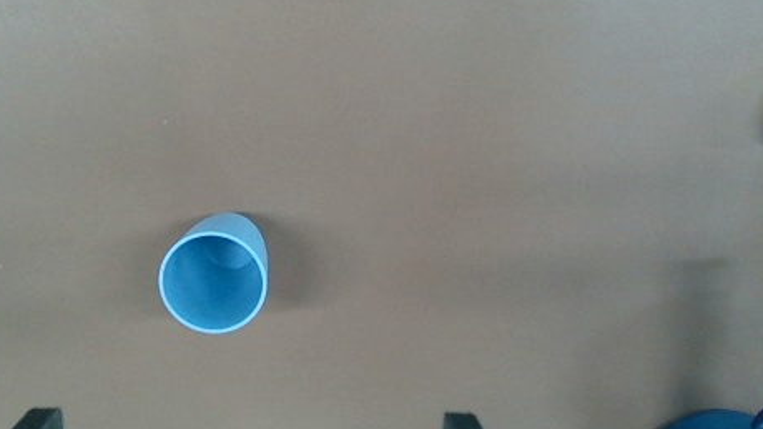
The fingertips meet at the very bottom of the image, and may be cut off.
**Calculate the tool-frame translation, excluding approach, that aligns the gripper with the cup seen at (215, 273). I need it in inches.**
left 2.4, down 2.2

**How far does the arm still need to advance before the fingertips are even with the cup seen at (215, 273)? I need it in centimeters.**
39.5

